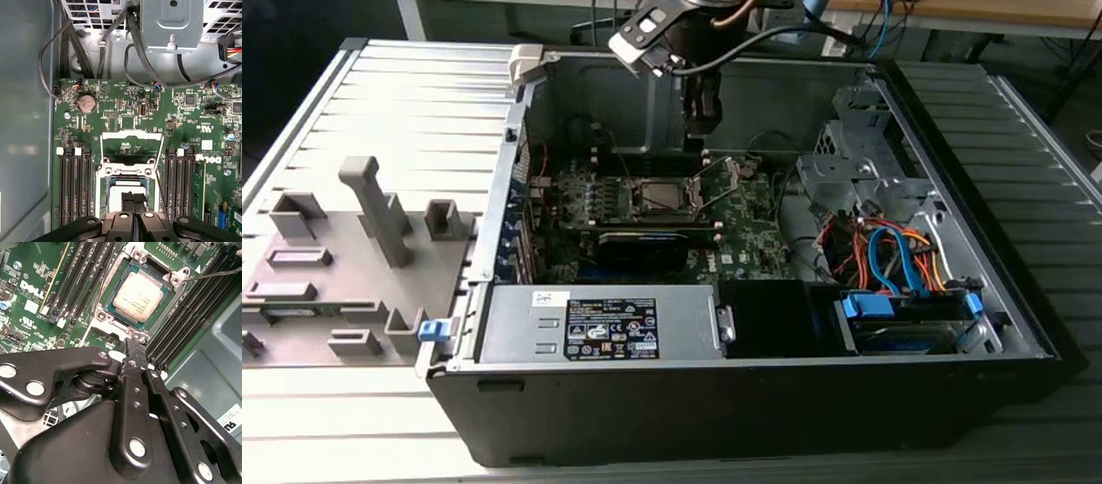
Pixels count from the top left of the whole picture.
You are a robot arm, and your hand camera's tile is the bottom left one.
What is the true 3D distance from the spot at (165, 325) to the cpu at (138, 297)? 1.9 in
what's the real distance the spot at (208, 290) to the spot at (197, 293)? 0.5 in
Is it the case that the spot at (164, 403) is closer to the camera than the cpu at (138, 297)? yep
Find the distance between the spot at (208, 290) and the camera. 8.3 in
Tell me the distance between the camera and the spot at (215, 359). 7.9 in
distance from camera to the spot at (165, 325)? 9.0 in
